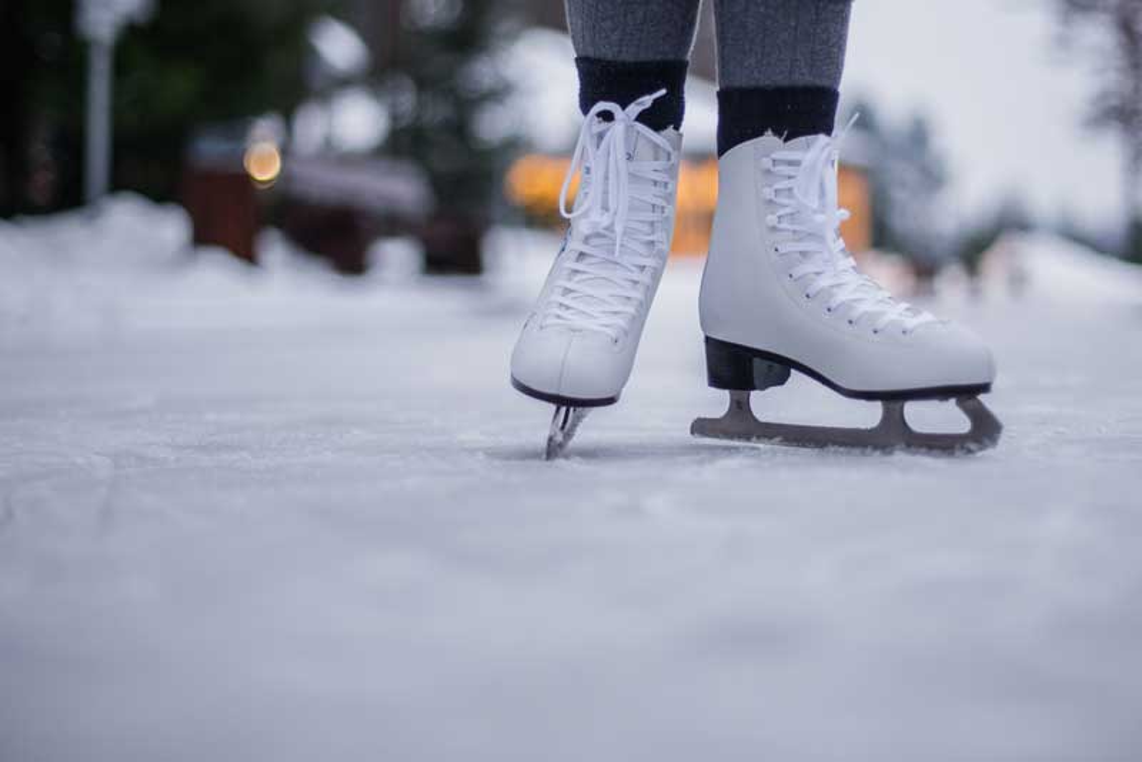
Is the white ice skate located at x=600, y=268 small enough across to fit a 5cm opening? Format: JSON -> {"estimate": false}
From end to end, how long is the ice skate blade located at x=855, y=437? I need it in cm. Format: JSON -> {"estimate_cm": 25.7}
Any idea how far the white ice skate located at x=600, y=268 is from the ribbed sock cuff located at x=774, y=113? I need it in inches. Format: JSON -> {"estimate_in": 7.8}
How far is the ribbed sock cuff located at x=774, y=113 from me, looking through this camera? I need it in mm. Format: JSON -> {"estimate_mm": 1456}
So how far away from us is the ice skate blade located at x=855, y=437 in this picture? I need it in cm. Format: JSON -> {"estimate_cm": 142.5}
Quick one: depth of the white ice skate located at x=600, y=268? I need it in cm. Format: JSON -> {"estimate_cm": 145.6}
